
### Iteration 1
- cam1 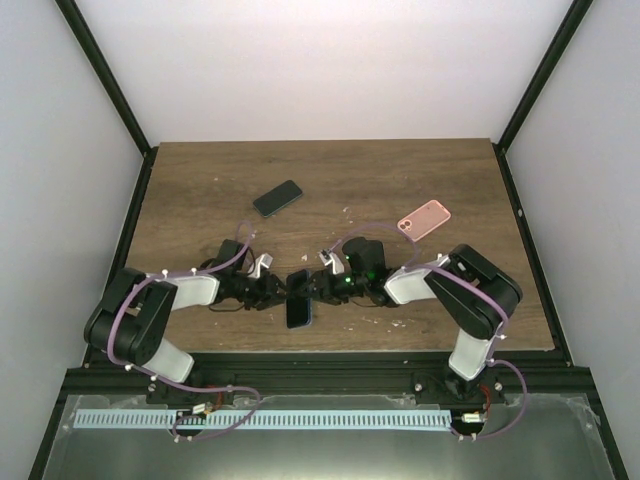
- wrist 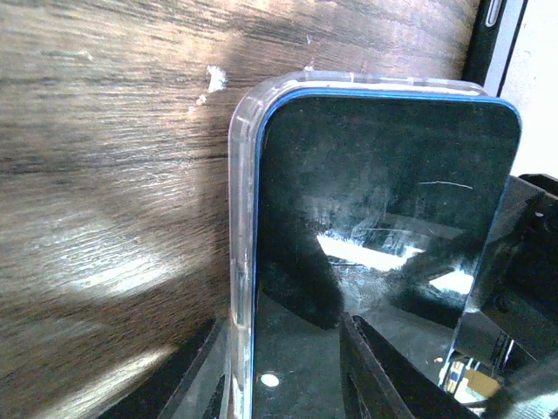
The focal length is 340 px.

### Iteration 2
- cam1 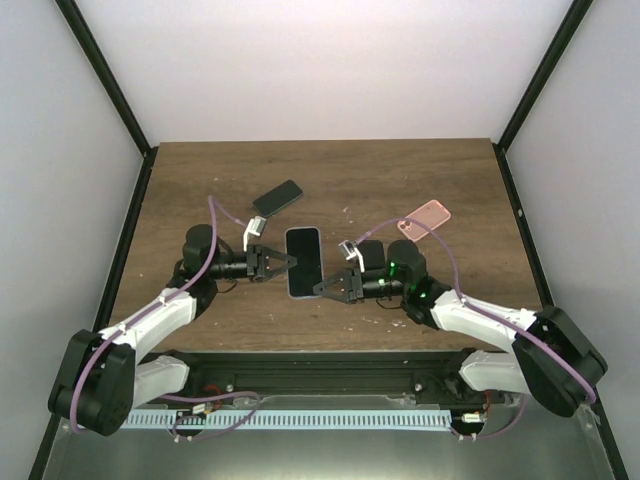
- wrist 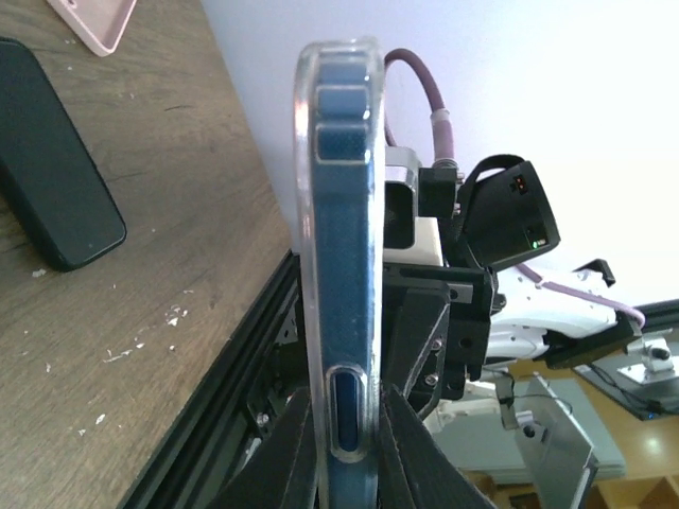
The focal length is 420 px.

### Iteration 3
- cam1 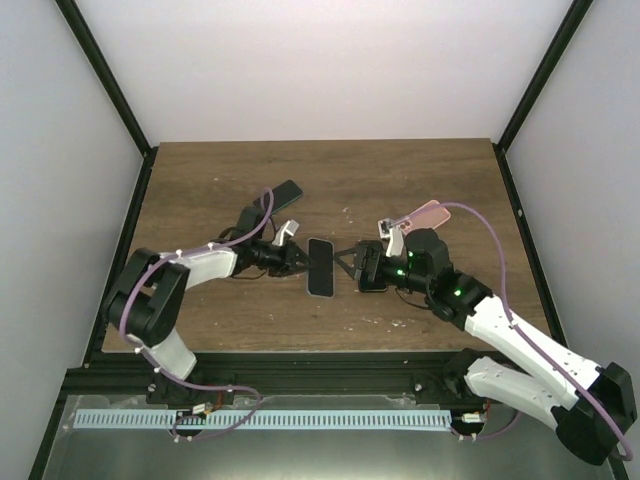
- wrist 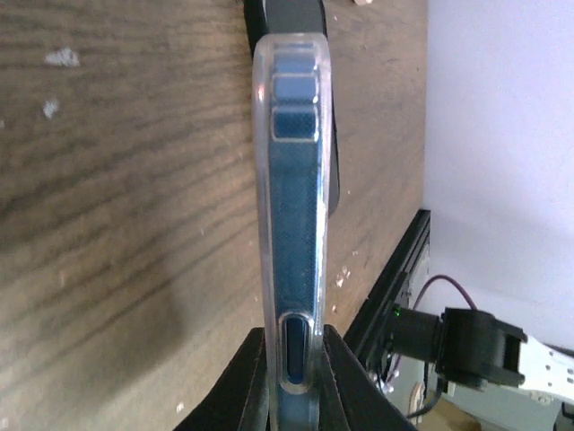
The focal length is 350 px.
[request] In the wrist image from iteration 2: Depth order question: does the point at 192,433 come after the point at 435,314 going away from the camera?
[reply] yep
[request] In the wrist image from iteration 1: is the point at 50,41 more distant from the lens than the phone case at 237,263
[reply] nope
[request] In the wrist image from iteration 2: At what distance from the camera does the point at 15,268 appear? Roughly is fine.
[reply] 25 cm
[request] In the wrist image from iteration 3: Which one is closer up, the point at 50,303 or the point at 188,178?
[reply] the point at 50,303
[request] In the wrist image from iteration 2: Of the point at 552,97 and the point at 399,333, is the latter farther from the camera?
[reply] nope
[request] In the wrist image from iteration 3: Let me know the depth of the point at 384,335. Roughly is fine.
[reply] 45 cm
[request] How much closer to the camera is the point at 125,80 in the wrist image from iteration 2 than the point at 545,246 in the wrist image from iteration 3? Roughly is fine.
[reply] 23 cm
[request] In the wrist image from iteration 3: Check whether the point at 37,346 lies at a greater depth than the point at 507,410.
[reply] nope
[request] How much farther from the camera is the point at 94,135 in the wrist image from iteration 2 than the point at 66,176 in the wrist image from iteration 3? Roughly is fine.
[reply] 23 cm
